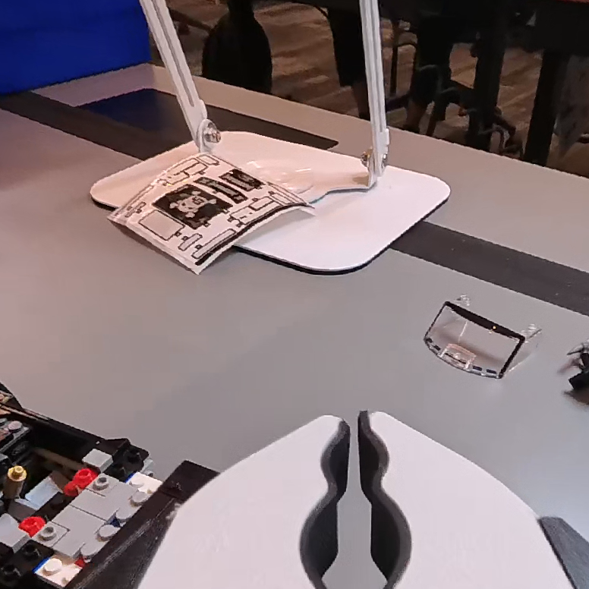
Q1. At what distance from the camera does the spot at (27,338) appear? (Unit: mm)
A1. It's 333mm away.

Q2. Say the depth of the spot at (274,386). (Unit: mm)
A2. Roughly 290mm from the viewpoint.

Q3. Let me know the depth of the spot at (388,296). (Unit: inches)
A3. 14.0in.

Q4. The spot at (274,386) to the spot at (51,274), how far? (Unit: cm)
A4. Close to 17.3cm.

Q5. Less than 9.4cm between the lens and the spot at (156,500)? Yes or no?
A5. No.

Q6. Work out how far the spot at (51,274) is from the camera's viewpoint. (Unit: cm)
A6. Estimated at 39.2cm.

